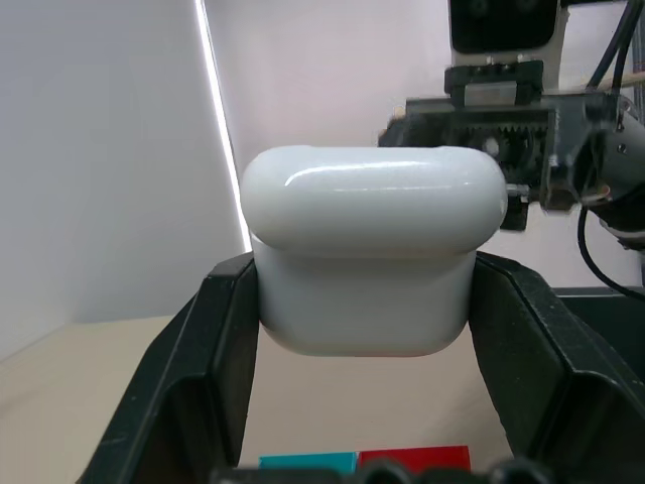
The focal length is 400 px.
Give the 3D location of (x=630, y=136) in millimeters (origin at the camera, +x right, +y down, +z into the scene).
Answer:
(168, -58, 210)

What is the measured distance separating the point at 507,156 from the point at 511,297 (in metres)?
0.084

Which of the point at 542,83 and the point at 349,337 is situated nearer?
the point at 349,337

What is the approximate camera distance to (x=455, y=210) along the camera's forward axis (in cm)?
7.0

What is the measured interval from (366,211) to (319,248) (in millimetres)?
12

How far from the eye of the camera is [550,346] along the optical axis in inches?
2.41

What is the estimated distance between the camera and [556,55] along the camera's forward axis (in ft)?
0.490

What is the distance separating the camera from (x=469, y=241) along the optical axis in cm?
7.3

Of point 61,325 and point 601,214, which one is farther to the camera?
point 61,325

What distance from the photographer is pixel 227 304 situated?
2.84 inches

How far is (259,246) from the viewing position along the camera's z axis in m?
0.086

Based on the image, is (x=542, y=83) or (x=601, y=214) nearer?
(x=542, y=83)

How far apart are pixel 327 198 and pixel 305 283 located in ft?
0.075

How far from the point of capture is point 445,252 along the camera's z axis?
0.077 m

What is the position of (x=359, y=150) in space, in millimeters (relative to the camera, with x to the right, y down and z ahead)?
(8, -18, 75)

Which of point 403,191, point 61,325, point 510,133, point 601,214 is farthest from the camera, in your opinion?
point 61,325

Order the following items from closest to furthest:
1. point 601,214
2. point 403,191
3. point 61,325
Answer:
point 403,191 < point 601,214 < point 61,325

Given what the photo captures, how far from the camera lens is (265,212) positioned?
0.241 feet

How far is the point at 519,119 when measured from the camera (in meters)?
0.136

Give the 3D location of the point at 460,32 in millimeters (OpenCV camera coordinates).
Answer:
(54, -81, 150)

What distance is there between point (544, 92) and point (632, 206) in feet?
0.492

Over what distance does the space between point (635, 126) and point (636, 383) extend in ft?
0.691
